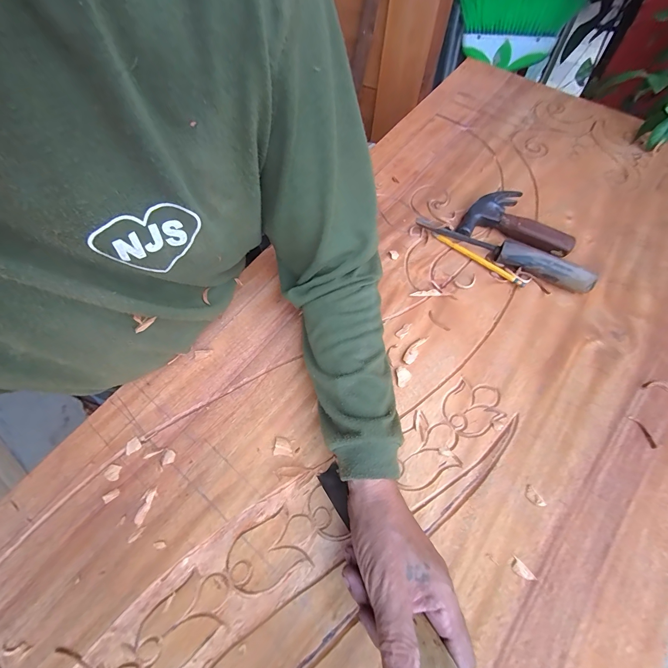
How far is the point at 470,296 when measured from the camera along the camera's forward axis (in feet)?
1.403

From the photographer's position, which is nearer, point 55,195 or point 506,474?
point 55,195

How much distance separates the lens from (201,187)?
22.2 centimetres

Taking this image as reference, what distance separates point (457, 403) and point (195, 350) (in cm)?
32.9

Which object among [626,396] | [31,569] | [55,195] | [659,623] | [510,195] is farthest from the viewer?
[510,195]

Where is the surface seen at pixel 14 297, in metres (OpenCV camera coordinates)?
(-0.209, -0.024, 0.206)

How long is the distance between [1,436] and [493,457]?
1.854 meters

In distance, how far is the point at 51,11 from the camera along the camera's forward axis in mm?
126

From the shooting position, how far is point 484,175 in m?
0.522

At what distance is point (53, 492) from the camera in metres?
0.343

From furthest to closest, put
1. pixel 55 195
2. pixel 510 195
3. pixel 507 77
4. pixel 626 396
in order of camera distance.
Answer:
pixel 507 77 → pixel 510 195 → pixel 626 396 → pixel 55 195

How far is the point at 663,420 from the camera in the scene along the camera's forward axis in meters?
0.353

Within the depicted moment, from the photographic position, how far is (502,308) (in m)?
0.422

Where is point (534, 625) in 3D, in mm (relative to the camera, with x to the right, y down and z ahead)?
(182, 266, 287)

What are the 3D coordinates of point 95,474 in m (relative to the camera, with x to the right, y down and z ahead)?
(-0.263, 0.155, 0.347)

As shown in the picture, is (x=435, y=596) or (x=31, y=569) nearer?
(x=435, y=596)

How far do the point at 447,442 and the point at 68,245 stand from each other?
14.96 inches

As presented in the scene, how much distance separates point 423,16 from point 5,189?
101.4cm

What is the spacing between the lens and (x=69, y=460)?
35.4 cm

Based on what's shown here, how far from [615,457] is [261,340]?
42.4 centimetres

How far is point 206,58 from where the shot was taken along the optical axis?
16.6cm

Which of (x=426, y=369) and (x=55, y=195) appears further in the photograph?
(x=426, y=369)

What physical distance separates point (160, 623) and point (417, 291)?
0.450 meters
